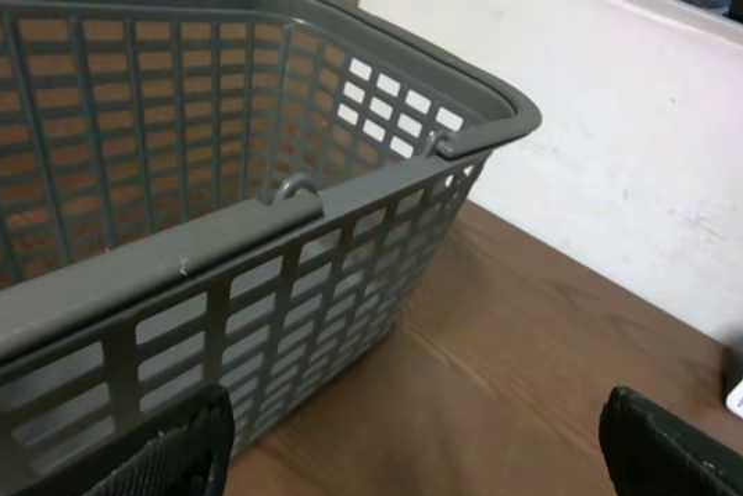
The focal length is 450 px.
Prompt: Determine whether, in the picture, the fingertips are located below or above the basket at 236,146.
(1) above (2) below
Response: (2)

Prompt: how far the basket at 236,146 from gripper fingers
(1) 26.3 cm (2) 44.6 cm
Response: (2)

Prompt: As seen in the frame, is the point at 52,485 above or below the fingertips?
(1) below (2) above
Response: (1)

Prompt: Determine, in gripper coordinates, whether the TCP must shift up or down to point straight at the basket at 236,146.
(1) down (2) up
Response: (1)

